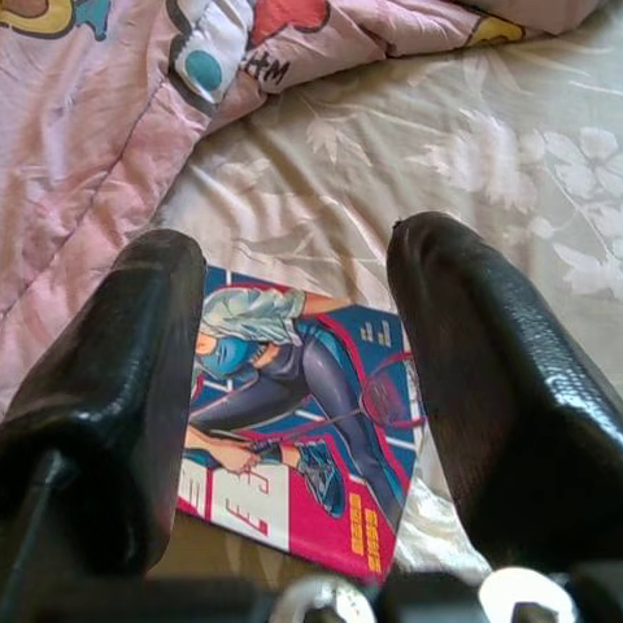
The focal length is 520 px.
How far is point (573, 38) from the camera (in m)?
0.454
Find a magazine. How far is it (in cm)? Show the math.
Pixel: (295, 414)
Opposite edges: (271, 545), (327, 298)
Span in pixels = sqrt((327 - 271)^2 + (545 - 298)^2) = 253 px
Physical span: about 14.6 cm
Depth = focal length * physical span / span in pixels = 520 * 14.6 / 253 = 30.0 cm
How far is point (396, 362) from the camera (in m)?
0.307
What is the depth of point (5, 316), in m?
0.316
